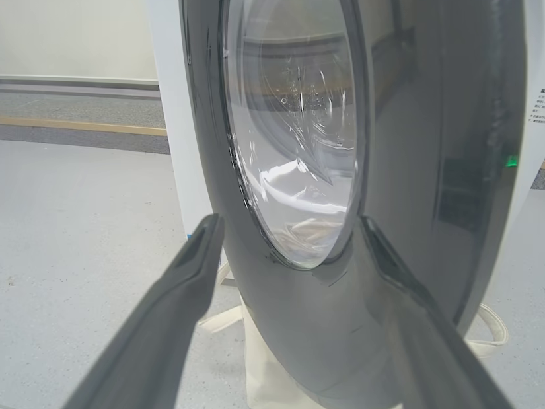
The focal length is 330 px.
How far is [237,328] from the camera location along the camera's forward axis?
0.625 metres

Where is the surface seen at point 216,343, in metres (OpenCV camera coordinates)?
(-0.101, 0.250, 0.607)

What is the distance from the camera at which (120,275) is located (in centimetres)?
75.5

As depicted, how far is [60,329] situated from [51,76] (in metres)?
1.260

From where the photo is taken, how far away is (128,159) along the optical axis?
124.0 centimetres

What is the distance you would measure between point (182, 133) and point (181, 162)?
0.184 feet

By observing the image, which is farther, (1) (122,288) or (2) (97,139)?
(2) (97,139)

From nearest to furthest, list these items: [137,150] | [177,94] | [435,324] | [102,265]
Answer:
[435,324], [177,94], [102,265], [137,150]

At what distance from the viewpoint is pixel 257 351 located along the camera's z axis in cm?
43.9

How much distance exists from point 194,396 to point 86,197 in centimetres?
72.4

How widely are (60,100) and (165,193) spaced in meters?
0.783

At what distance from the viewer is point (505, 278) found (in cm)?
74.2

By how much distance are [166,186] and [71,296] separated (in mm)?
447

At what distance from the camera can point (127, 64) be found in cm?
134.7

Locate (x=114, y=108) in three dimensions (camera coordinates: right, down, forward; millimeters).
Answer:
(-638, -387, 1347)

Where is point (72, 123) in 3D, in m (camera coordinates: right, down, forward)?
(-0.756, -0.305, 1.266)

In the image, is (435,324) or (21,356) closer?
(435,324)

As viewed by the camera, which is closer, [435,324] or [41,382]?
[435,324]

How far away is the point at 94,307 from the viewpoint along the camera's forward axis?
682 millimetres

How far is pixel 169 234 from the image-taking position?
0.870 metres

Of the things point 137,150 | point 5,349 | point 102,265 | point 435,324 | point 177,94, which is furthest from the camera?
point 137,150

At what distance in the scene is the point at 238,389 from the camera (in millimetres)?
543

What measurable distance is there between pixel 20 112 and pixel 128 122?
1.469 feet
